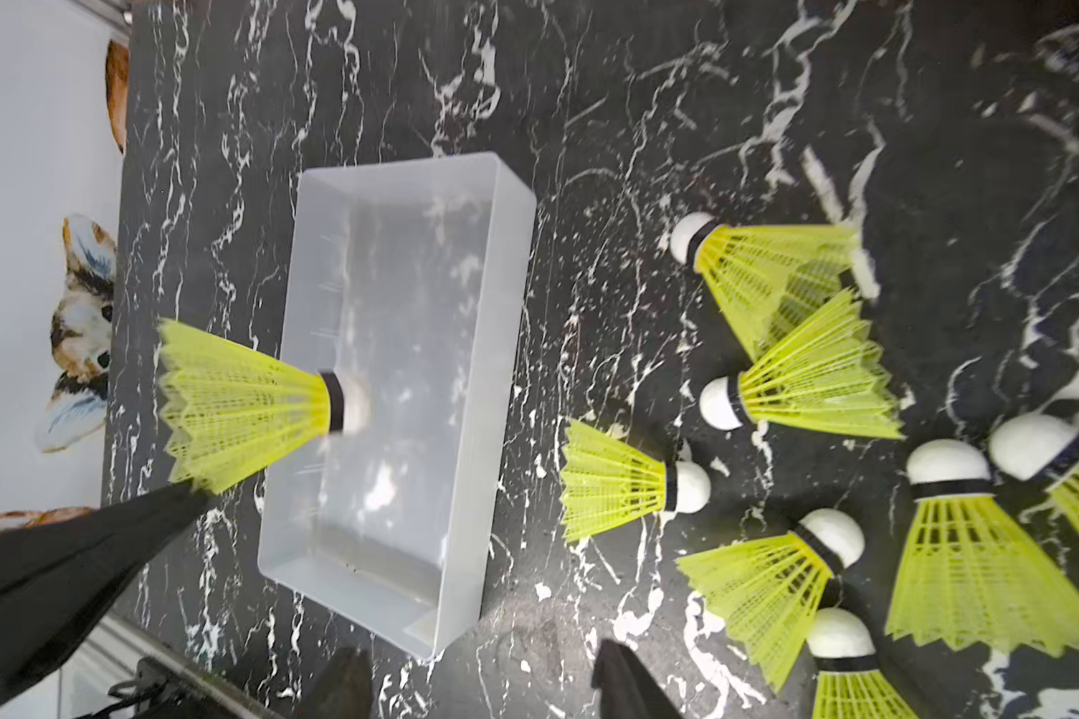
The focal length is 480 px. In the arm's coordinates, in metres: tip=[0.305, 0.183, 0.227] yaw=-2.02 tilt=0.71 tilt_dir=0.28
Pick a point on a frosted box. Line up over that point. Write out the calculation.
Frosted box: at (411, 317)
Going straight down, the gripper lands at: (663, 511)
Offset right in the image ≈ -0.190 m
Offset up in the image ≈ 0.120 m
Image right, in the arm's axes = (cos(yaw), sin(yaw)) = (cos(-2.02), sin(-2.02)) = (-0.434, -0.901)
Image up, in the arm's axes = (-sin(yaw), cos(yaw)) = (0.901, -0.434)
Move = offset right × image right + offset up × image up = -0.190 × (-0.434, -0.901) + 0.120 × (0.901, -0.434) = (0.191, 0.119) m
New position = tip + move = (0.305, 0.183) + (0.191, 0.119) = (0.496, 0.302) m
Distance to move = √(0.191² + 0.119²) = 0.225 m
Lined up before the move (within 0.02 m)? 0.225 ≥ 0.02, so no
